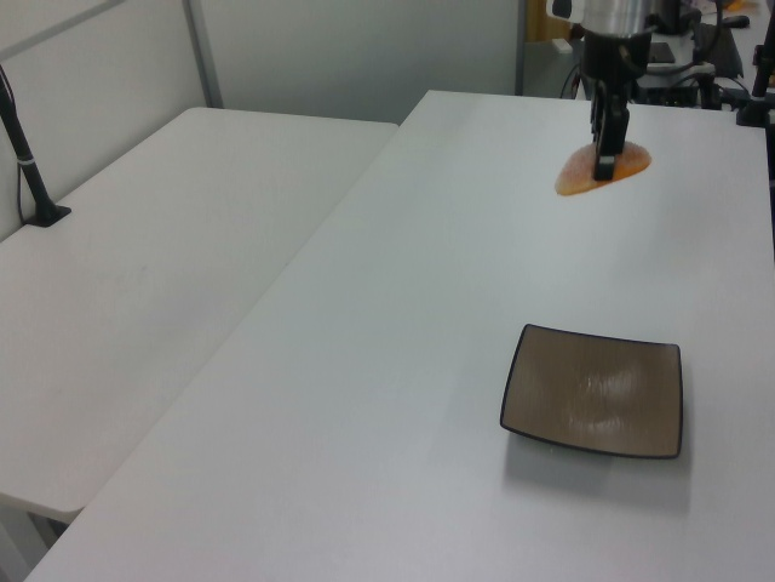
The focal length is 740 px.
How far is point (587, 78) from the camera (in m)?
0.866
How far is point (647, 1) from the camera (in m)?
0.794
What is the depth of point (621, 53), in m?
0.831
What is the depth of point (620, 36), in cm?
82.5
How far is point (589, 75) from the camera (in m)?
0.862
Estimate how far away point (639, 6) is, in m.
0.795
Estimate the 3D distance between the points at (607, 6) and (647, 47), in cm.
7.4
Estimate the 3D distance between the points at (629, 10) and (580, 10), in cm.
5.8
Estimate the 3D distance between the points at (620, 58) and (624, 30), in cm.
3.3
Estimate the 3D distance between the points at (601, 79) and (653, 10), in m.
0.089
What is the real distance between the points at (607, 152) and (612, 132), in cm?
2.9
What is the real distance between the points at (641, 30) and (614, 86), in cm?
6.6
